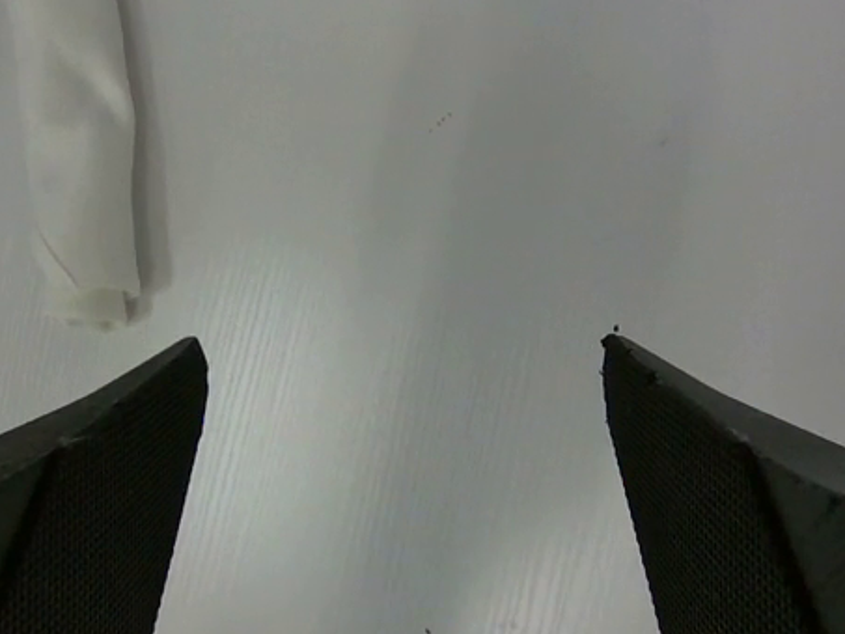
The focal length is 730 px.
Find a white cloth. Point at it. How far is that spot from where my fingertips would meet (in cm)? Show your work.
Where the fingertips would meet: pixel (401, 353), depth ≈ 14.9 cm
White cloth: pixel (75, 101), depth ≈ 36.9 cm
Ahead = object depth - fingertip depth = 36.9 - 14.9 = 22.0 cm
Right of the fingertips ≈ -16.9 cm
Down from the fingertips ≈ -9.7 cm
Total distance = √(ahead² + right² + down²) = √(22.0² + (-16.9)² + (-9.7)²) = 29.4 cm
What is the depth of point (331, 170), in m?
0.37
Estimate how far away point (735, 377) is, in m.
0.33
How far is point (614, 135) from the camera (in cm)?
34.5
